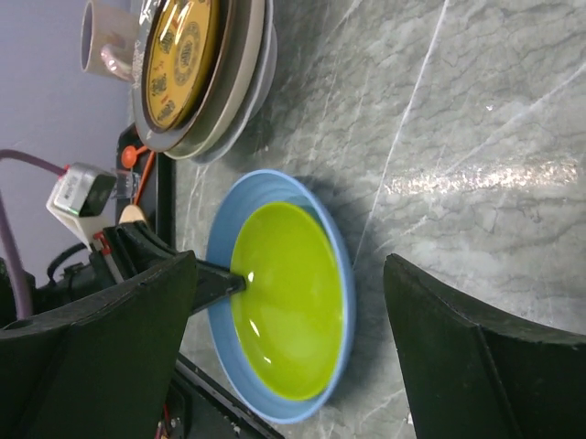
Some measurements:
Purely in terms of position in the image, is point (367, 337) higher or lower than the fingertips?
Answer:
Point (367, 337) is lower in the image.
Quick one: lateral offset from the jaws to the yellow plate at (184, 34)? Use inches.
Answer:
4.0 in to the left, approximately.
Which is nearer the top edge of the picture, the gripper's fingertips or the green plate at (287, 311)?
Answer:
The gripper's fingertips are nearer the top of the picture than the green plate at (287, 311).
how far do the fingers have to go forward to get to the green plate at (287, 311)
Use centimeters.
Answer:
Estimated 5.5 cm.
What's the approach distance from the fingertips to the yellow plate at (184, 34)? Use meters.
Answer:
Roughly 0.252 m.
